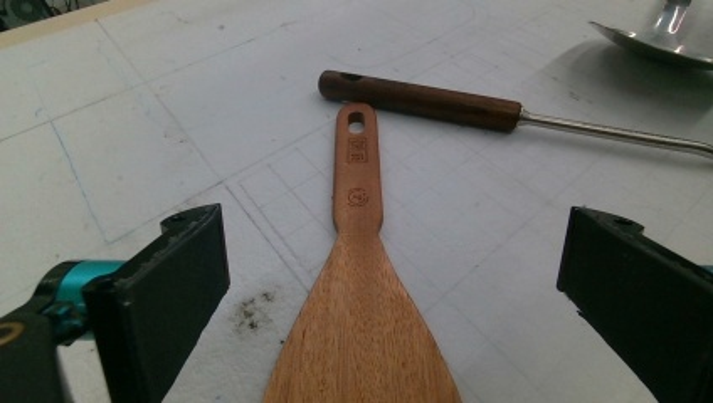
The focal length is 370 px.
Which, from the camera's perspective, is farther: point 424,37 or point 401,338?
point 424,37

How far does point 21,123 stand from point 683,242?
389 millimetres

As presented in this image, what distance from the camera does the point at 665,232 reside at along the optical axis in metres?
0.175

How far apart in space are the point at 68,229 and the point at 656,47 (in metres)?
0.362

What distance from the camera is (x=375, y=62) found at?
0.270 metres

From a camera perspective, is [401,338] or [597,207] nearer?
[401,338]

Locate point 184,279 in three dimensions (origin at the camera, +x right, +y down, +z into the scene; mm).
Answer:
(-35, 16, 74)

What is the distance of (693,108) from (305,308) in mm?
271

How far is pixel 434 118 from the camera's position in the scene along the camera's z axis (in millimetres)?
229

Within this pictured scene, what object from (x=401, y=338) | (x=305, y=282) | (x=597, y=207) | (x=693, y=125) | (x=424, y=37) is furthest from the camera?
(x=424, y=37)

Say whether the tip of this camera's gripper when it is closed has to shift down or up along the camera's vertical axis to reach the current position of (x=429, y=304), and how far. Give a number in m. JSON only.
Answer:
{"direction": "down", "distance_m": 0.038}

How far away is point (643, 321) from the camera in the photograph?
2.86 inches

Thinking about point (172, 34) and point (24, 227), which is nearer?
point (24, 227)

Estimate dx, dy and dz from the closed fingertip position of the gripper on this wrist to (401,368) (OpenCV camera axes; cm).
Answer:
(0.6, 5.6, 2.3)

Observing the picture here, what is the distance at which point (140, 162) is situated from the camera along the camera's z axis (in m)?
0.213

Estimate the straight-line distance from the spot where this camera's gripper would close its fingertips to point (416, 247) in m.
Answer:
0.066

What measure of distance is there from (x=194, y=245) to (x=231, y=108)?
0.605ft

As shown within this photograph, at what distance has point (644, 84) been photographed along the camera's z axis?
0.810 feet

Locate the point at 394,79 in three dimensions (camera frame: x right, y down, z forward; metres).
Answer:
(0.028, -0.085, 0.256)

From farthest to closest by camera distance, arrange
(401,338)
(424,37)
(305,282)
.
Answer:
(424,37), (305,282), (401,338)

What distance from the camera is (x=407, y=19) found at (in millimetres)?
311

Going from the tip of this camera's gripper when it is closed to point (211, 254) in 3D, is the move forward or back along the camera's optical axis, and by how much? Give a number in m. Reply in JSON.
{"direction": "back", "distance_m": 0.025}

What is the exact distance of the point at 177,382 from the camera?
139mm

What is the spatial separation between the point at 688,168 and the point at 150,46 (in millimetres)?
379

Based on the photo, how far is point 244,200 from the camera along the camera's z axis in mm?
194

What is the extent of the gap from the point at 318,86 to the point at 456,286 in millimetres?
156

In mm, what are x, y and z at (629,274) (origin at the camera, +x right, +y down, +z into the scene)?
(58, 16, 76)
